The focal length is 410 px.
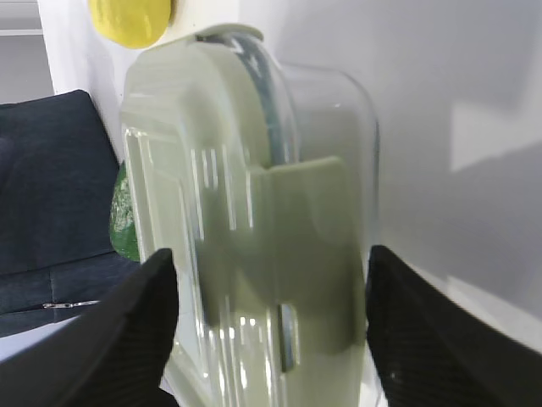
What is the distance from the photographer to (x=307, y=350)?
0.100 meters

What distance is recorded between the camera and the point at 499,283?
10.6 centimetres

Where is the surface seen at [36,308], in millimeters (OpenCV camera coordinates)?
(-222, 112, 394)

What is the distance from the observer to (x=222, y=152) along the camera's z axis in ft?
0.308

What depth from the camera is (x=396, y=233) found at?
13.1 centimetres

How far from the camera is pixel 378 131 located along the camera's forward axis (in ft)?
0.423

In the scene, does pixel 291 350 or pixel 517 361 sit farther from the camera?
pixel 291 350

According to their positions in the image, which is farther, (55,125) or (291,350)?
(55,125)

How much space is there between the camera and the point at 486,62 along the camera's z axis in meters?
0.097

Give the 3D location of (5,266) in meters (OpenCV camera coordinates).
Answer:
(-0.228, 0.066, 0.356)

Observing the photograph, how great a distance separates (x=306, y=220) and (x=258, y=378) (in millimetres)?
42

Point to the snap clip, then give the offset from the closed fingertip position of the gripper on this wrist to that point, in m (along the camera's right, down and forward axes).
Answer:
(313, 255), offset (0.011, -0.010, -0.025)

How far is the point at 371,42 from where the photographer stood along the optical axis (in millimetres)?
124

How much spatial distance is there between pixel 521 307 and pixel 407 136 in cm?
5.2

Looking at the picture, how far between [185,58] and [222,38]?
11 mm

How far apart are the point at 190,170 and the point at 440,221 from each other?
70 mm

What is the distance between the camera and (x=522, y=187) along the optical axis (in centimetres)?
9.6
